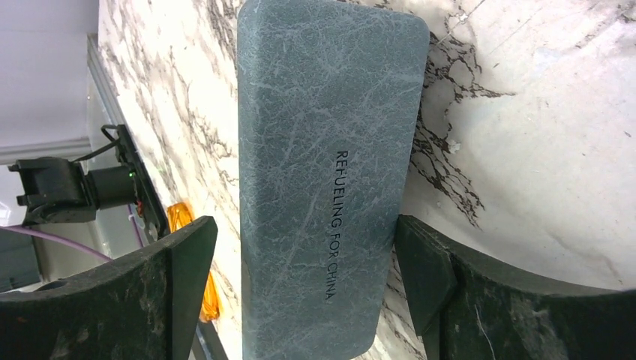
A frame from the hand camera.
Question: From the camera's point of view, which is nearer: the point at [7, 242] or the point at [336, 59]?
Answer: point at [336, 59]

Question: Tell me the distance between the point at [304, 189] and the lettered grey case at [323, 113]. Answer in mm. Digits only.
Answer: 27

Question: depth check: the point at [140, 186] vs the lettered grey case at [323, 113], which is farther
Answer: point at [140, 186]

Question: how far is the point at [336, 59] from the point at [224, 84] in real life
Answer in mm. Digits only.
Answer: 200

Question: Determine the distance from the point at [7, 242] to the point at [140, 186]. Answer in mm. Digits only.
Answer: 1778

